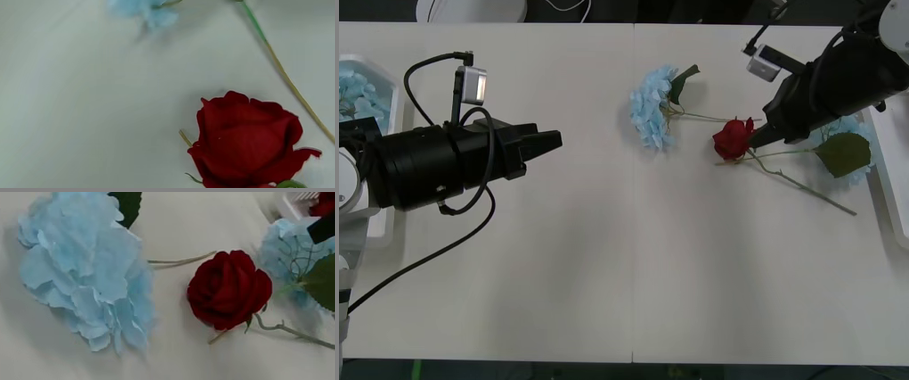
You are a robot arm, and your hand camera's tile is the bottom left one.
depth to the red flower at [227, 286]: 44.3 centimetres.
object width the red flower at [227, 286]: 8.6 centimetres.
